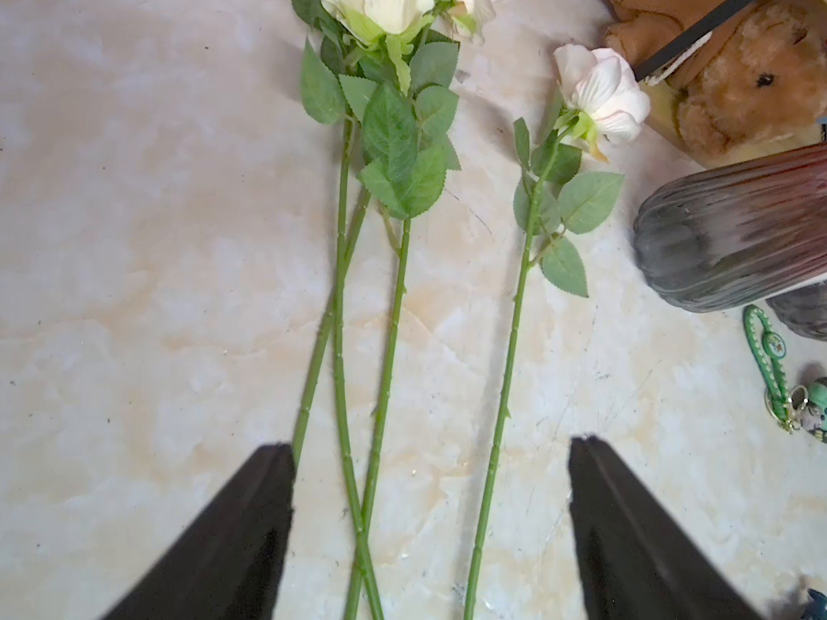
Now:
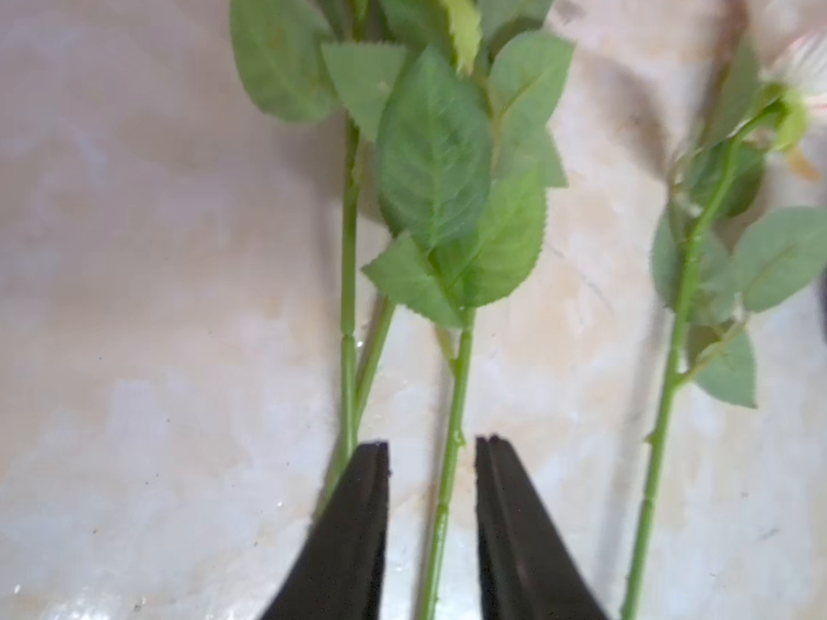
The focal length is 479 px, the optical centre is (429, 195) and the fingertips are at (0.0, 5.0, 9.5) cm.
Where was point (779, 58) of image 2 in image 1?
[573, 94]
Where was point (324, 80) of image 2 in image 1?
[335, 105]
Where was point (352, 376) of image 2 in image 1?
[341, 250]
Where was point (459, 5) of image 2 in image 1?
[400, 63]
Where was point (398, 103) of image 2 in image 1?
[372, 106]
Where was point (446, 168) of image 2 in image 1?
[395, 140]
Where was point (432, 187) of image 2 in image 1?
[388, 149]
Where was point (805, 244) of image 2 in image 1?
[600, 194]
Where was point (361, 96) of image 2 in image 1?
[355, 100]
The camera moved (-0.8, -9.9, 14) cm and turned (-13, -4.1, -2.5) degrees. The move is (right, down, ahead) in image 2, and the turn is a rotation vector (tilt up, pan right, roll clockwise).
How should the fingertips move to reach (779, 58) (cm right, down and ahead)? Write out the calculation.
Match in image 1: (573, 94)
Lens distortion: small
Corrected for the turn = (573, 94) rotated by (13, 4.1, 2.5) degrees = (632, -24)
Shift in x = 632 - 779 = -147 px
Pixels from centre = 632 - 429 = 203 px
Depth = (focal length · move right - pixels from centre · move ahead) / shift = (479 · (-0.8) - 203 · 14) / (-147) = (-383.2 - 2842) / (-147) = -3225.2 / (-147) = 21.9 cm
Right of the camera ≈ 16.0 cm
Down from the camera ≈ -5.9 cm
From the fingertips = (right, down, depth) - fingertips = (16.0, -5.9, 21.9) - (0.0, 5.0, 9.5) = (16.0, -10.9, 12.4) cm
Between the fingers? no
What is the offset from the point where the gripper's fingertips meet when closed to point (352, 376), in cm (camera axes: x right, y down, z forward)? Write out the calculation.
Match in image 1: (341, 250)
Lens distortion: small
Corrected for the turn = (341, 250) rotated by (13, 4.1, 2.5) degrees = (376, 138)
Shift in y = 138 - 376 = -238 px
Pixels from centre = 138 - 195 = -57 px
Depth = (focal length · move down - pixels from centre · move ahead) / shift = (479 · (-9.9) - (-57) · 14) / (-238) = (-4742.1 - (-798)) / (-238) = -3944.1 / (-238) = 16.6 cm
Right of the camera ≈ -2.7 cm
Down from the camera ≈ 5.9 cm
From the fingertips = (right, down, depth) - fingertips = (-2.7, 5.9, 16.6) - (0.0, 5.0, 9.5) = (-2.7, 0.9, 7.1) cm
Between the fingers? no
